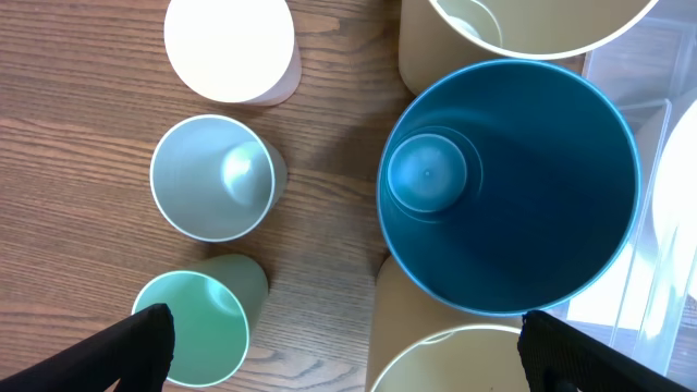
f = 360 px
Hit the mint cup at pixel (214, 294) from its right side, as seen in the image: would it move toward the picture's middle? -> No
In the camera image, which one lacks the other on its right side: the mint cup at pixel (214, 294) or the big blue cup at pixel (509, 181)? -> The big blue cup
